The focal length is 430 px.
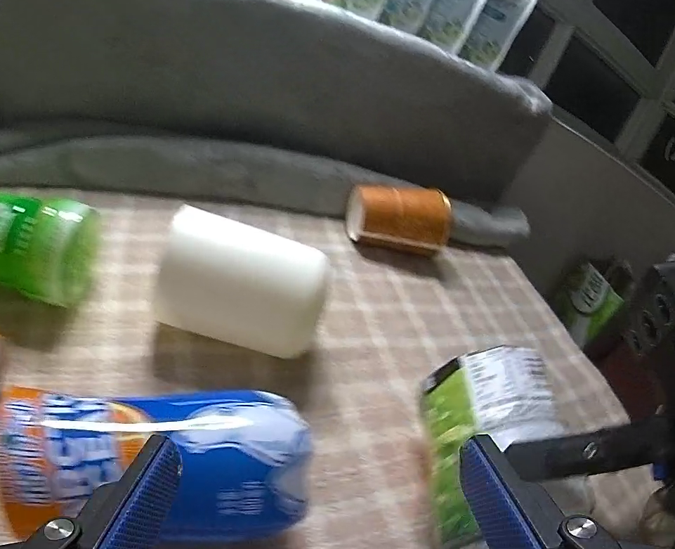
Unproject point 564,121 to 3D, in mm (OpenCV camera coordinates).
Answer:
(890, -623, 1468)

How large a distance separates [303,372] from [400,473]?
0.289 feet

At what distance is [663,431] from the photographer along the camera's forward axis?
123 mm

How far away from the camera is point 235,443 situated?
0.474ft

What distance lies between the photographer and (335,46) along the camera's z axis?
1.214 feet

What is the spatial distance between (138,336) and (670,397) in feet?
1.04

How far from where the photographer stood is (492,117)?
18.51 inches

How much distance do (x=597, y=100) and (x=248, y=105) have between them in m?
1.65

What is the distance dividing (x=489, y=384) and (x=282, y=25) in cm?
33.8

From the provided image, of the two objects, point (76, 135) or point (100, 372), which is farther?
point (76, 135)

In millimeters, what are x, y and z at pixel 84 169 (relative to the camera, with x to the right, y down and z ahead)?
(-221, -100, 329)

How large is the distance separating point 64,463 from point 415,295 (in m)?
0.32

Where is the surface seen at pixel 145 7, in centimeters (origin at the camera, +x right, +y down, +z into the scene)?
(-15.7, -23.3, 29.0)

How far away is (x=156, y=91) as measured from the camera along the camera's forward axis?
1.132 ft

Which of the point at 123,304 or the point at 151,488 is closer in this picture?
the point at 151,488

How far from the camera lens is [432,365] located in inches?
12.64

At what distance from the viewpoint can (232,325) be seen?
23.4 cm

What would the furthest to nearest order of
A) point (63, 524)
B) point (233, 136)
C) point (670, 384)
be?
1. point (233, 136)
2. point (670, 384)
3. point (63, 524)

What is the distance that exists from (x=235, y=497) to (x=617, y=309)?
29.28 inches

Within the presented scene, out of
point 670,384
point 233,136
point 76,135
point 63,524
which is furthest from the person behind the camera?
point 233,136

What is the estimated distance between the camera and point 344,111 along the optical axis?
1.376 ft

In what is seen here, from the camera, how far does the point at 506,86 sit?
0.46 meters

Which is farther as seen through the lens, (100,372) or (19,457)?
(100,372)
